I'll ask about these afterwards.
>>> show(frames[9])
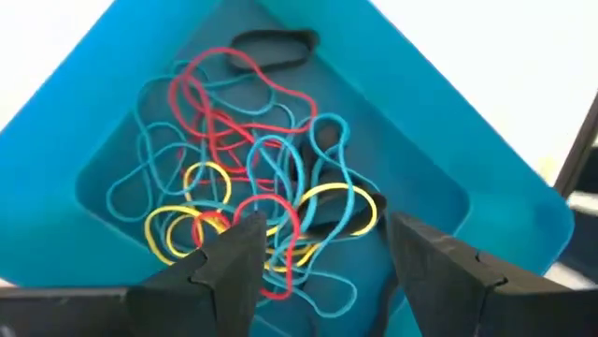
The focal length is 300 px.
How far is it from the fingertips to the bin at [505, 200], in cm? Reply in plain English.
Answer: Distance from the claw tips to the bin at [505, 200] is estimated at 16.0 cm.
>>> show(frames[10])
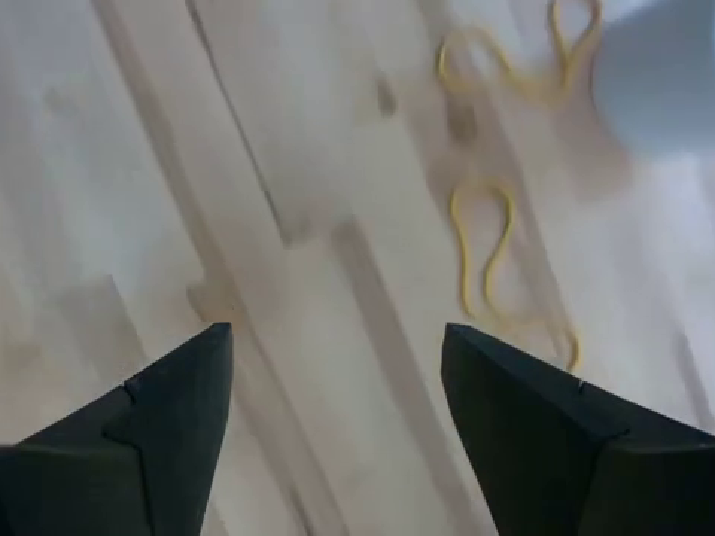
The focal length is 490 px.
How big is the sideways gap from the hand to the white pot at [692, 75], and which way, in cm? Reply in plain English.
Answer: Taken left-right from the claw, the white pot at [692, 75] is located 17.9 cm to the right.
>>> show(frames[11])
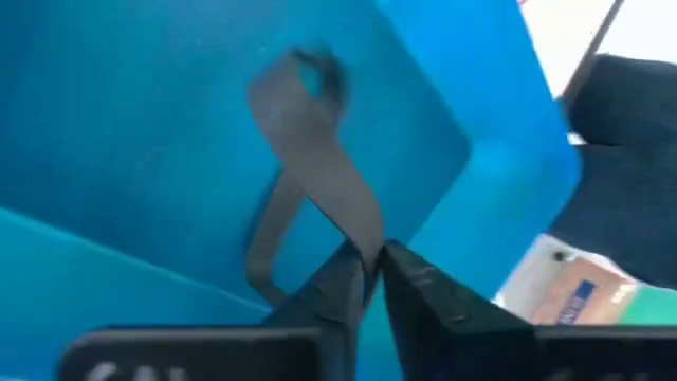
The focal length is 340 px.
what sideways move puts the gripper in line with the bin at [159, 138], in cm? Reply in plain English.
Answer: Laterally, the bin at [159, 138] lies away from the gripper tips by 8.3 cm to the left.
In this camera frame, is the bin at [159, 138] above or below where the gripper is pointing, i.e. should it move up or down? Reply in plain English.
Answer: To point right at the bin at [159, 138], the image-frame shift for the gripper is up.
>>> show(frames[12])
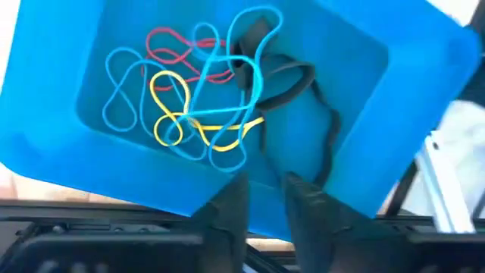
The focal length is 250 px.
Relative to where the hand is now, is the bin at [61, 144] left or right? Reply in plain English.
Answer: The bin at [61, 144] lies to the gripper's left.
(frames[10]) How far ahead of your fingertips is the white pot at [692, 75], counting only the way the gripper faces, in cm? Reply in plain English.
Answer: Depth-wise, along the approach, the white pot at [692, 75] lies in front of the fingers by 15.7 cm.
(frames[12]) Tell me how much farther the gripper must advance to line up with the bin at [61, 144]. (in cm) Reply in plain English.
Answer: Projected onto the approach axis, the distance from the fingertips to the bin at [61, 144] comes to 5.7 cm.
